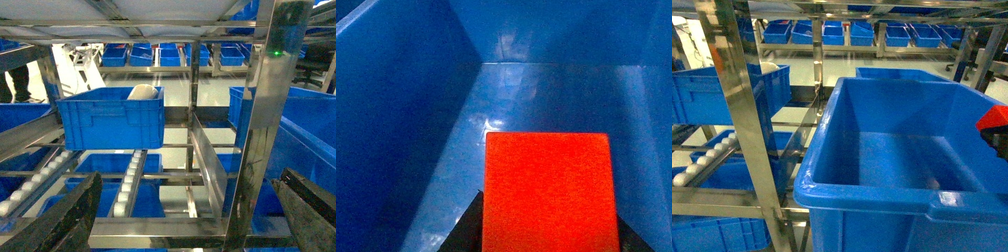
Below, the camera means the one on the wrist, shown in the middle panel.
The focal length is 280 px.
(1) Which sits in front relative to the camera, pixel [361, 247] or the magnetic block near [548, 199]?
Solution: The magnetic block near [548, 199]
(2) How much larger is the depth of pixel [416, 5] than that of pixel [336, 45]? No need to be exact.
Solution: ~12 centimeters
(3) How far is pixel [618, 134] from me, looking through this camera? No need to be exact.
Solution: ~35 centimeters
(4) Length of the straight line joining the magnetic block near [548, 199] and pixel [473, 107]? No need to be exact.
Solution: ~36 centimeters
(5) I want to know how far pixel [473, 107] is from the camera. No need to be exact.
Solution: ~43 centimeters
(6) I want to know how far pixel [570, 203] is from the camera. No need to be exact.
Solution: ~7 centimeters
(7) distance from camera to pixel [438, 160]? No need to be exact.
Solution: ~36 centimeters
